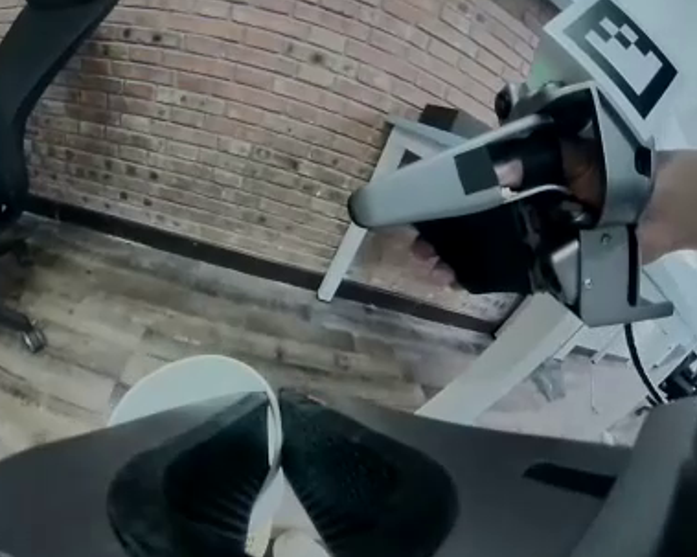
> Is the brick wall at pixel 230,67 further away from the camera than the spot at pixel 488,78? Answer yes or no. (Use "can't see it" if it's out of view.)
No.
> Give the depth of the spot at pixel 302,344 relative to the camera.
94.7 cm.
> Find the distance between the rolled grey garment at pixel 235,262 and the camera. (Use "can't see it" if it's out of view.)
can't see it
